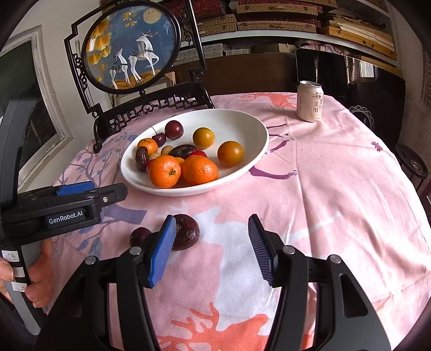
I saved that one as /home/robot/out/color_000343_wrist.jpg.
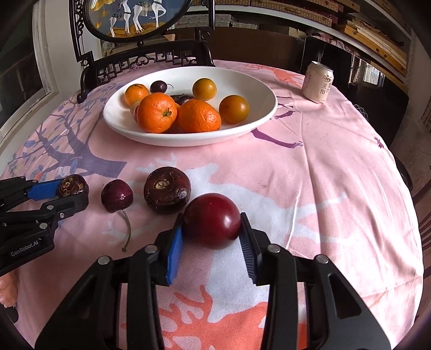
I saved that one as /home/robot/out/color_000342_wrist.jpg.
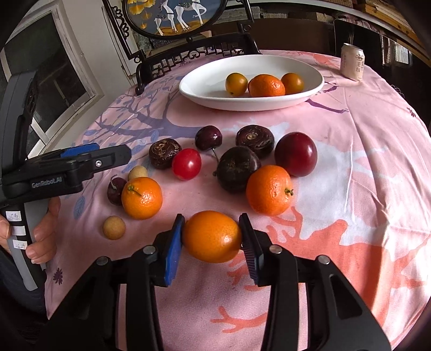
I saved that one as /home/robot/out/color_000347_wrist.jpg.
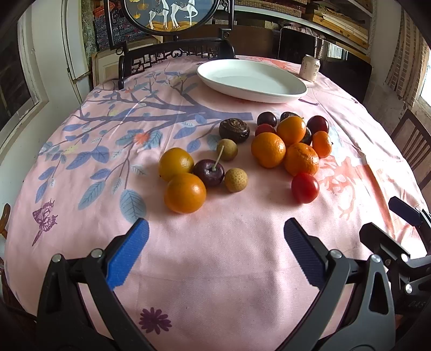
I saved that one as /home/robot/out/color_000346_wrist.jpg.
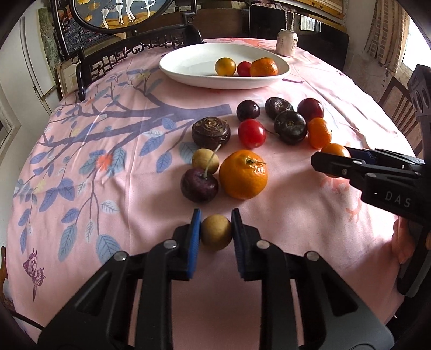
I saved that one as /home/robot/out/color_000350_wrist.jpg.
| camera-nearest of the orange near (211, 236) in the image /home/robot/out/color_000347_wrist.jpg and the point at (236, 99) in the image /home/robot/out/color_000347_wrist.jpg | The orange near (211, 236) in the image /home/robot/out/color_000347_wrist.jpg. |
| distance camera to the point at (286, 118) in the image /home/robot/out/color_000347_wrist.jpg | 0.19 meters. |
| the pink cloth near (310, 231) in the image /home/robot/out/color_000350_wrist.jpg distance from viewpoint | 0.12 meters. |
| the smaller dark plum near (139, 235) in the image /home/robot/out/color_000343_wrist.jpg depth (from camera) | 0.16 meters. |
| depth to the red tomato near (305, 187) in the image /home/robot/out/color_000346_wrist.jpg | 0.15 meters. |
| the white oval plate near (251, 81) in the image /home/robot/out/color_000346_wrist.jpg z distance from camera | 0.36 meters. |
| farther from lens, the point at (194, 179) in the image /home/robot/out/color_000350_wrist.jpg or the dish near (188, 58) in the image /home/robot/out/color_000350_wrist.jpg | The dish near (188, 58) in the image /home/robot/out/color_000350_wrist.jpg. |
